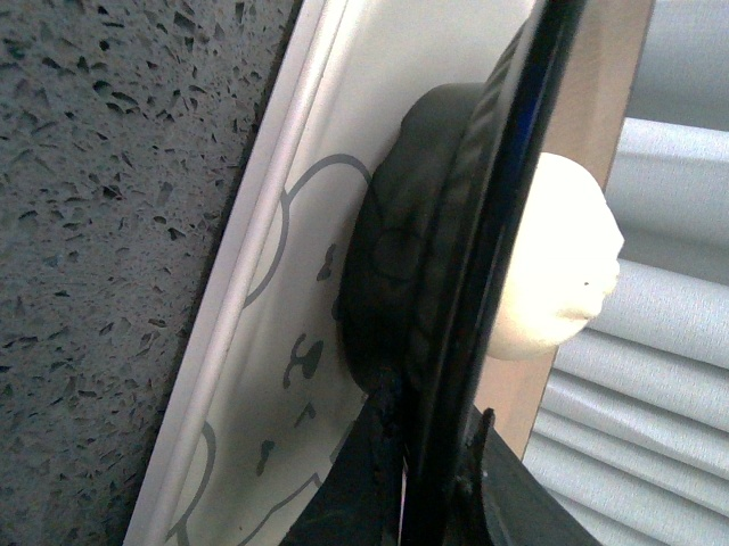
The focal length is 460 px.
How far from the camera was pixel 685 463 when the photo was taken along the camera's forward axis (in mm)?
284

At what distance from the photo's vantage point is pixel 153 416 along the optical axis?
91mm

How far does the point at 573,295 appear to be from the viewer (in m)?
0.10

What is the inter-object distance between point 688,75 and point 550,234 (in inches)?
14.06

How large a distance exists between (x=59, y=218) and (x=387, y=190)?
0.231ft

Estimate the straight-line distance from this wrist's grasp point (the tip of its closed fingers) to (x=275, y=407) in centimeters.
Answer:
3.7

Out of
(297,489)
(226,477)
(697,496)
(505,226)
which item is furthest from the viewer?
(697,496)

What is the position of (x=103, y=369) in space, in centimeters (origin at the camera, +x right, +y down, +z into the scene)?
(-4.6, 1.6, 7.9)

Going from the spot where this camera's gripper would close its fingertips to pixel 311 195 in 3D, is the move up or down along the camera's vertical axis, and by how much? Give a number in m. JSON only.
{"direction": "up", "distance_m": 0.041}

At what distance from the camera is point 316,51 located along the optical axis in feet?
0.28

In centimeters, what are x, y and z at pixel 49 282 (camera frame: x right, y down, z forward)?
(-4.7, 0.1, 6.7)

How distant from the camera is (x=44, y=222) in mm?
64

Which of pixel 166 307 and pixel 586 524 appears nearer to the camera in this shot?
pixel 166 307

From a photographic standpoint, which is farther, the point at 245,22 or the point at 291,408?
the point at 291,408

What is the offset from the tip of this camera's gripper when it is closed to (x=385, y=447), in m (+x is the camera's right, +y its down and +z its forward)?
(-0.005, 0.005, -0.028)

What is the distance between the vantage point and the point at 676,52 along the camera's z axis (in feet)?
1.15

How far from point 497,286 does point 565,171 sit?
6.1cm

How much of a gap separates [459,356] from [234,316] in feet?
0.14

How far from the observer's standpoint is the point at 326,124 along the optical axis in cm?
9.8

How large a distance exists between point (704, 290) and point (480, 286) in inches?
12.25

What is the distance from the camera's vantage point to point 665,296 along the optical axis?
302 millimetres

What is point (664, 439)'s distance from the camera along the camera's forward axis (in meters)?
0.29

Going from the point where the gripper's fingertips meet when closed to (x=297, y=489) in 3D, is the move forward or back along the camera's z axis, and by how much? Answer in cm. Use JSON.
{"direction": "forward", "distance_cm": 4.1}

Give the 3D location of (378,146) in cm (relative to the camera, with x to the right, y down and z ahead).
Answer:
(0.4, -3.5, 12.1)

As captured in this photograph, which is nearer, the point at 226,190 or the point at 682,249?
the point at 226,190

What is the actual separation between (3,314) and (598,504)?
356mm

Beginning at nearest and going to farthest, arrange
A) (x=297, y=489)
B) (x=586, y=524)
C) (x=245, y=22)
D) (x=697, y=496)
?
(x=245, y=22), (x=297, y=489), (x=697, y=496), (x=586, y=524)
